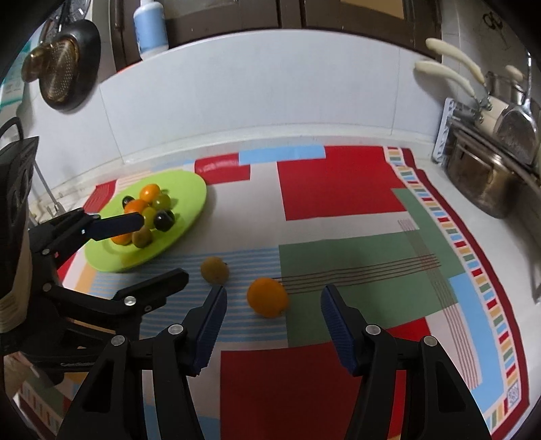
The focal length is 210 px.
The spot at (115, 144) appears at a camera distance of 12.8 inches.
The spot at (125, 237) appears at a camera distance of 8.6 inches.
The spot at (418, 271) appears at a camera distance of 7.2 inches.
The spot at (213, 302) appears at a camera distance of 3.9 inches.
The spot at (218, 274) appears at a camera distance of 7.2 inches.
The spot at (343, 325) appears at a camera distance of 3.2 inches.
